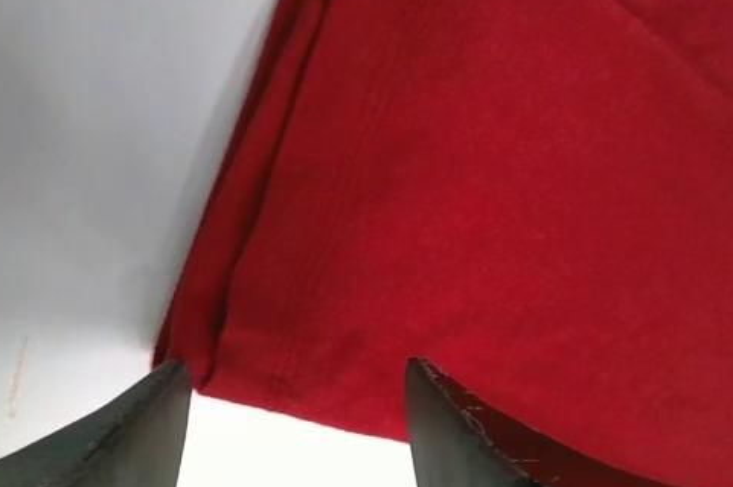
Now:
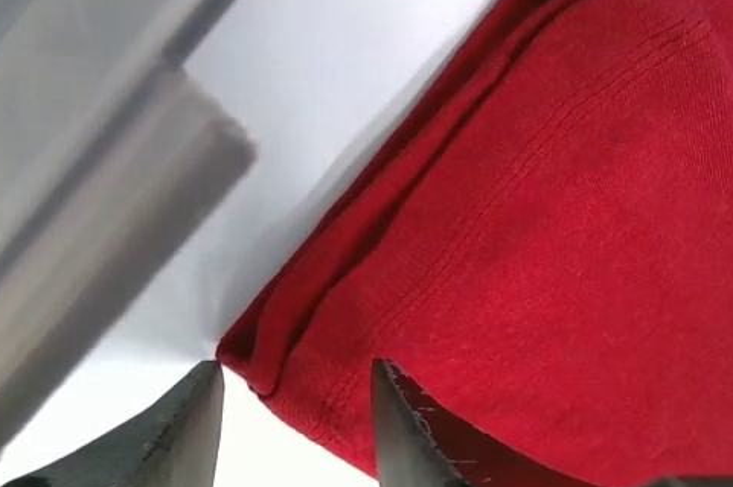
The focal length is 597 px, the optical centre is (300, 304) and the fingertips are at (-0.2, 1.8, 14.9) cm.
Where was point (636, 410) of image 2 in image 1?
[593, 295]
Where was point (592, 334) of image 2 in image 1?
[518, 235]
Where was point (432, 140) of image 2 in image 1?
[277, 103]
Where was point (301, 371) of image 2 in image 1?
[236, 351]
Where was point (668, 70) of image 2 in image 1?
out of view
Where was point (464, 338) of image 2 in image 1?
[387, 276]
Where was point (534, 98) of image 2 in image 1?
[363, 29]
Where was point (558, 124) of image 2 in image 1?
[397, 45]
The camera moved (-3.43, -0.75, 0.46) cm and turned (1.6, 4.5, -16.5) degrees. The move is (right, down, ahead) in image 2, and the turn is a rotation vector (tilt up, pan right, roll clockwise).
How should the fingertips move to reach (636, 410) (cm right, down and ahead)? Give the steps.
In image 1: (593, 295)
Lens distortion: small
Without the rotation = (593, 295) rotated by (-1.6, -4.5, 16.5) degrees = (527, 386)
Shift in x = 527 − 636 = -109 px
Pixels from centre = 527 − 300 = 227 px
Depth = (focal length × move right − pixels from centre × move ahead) ÷ shift = (597 × (-3.43) − 227 × 0.46) ÷ (-109) = (-2047.71 − 104.42) ÷ (-109) = -2152.13 ÷ (-109) = 19.7 cm
Right of the camera = (x − centre x) × depth ÷ focal length = (636 − 300) × 19.7 ÷ 597 = 11.1 cm
Down from the camera = (y − centre y) × depth ÷ focal length = (410 − 304) × 19.7 ÷ 597 = 3.5 cm
Offset = (right, down, depth) − fingertips = (11.1, 3.5, 19.7) − (-0.2, 1.8, 14.9) = (11.3, 1.7, 4.8) cm
Between the fingers? no
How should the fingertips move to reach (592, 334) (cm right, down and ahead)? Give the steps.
In image 1: (518, 235)
Lens distortion: small
Without the rotation = (518, 235) rotated by (-1.6, -4.5, 16.5) degrees = (474, 310)
Shift in x = 474 − 592 = -118 px
Pixels from centre = 474 − 300 = 174 px
Depth = (focal length × move right − pixels from centre × move ahead) ÷ shift = (597 × (-3.43) − 174 × 0.46) ÷ (-118) = (-2047.71 − 80.04) ÷ (-118) = -2127.75 ÷ (-118) = 18.0 cm
Right of the camera = (x − centre x) × depth ÷ focal length = (592 − 300) × 18.0 ÷ 597 = 8.8 cm
Down from the camera = (y − centre y) × depth ÷ focal length = (334 − 304) × 18.0 ÷ 597 = 0.9 cm
Offset = (right, down, depth) − fingertips = (8.8, 0.9, 18.0) − (-0.2, 1.8, 14.9) = (9.0, -0.9, 3.1) cm
Between the fingers? no
